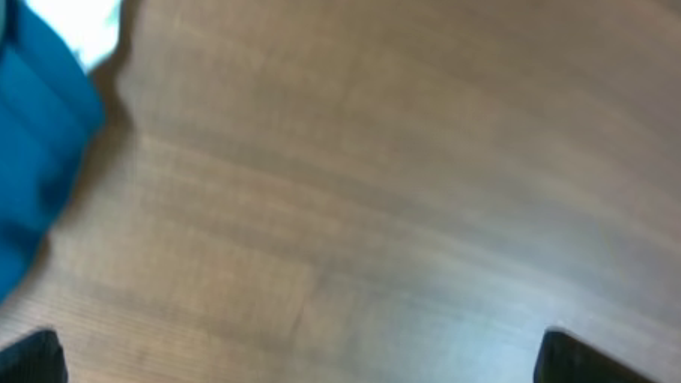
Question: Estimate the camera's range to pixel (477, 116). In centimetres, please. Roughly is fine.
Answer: 33 centimetres.

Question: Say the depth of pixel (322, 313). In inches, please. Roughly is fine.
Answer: 11 inches.

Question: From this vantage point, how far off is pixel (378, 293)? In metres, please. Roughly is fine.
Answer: 0.30 metres.

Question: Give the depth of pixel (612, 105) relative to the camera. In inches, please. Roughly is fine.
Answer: 15 inches.

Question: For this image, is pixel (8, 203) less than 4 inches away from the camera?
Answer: No.

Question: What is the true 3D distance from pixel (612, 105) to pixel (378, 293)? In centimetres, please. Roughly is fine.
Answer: 23 centimetres.

